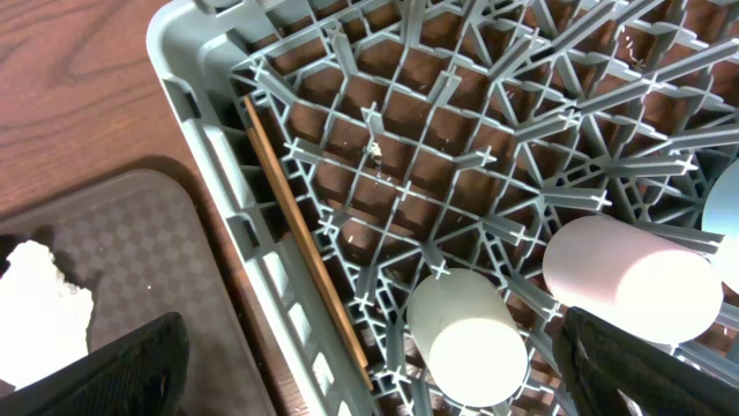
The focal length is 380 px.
If someone blew on the grey rack at [612, 162] from the side facing away from the middle of the photo, which way would it drift in the image, right or left?
Left
To bring the white cup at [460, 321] within the gripper's grasp, should the gripper travel toward the camera image's left side?
No
